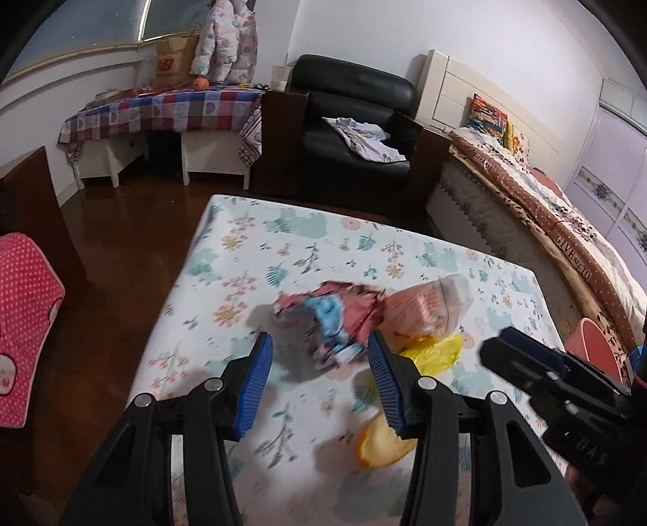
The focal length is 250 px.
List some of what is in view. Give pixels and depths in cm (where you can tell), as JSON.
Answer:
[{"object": "pink bin", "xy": [593, 348]}, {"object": "small orange-yellow scrap", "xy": [380, 441], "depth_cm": 12.3}]

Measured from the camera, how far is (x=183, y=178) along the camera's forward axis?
1.136 meters

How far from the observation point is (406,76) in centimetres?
126.2

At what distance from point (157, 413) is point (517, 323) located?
36.6 centimetres

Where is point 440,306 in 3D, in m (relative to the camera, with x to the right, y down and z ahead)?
(0.082, 0.022, 0.160)

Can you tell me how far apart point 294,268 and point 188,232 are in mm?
899

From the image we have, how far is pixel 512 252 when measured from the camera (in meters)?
0.686

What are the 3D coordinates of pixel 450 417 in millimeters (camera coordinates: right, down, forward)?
(38, 42, 58)

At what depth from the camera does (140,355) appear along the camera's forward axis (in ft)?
1.832

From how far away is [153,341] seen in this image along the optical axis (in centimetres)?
14.3

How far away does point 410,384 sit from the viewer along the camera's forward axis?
79mm

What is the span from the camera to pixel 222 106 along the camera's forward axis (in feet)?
2.808

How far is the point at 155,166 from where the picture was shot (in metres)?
1.276

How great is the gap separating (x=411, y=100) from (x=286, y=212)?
1.593 metres

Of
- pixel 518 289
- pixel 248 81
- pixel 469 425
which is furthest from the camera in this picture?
pixel 248 81

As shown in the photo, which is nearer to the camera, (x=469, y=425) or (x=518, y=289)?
(x=469, y=425)

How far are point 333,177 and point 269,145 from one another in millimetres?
333

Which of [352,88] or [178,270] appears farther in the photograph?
[352,88]
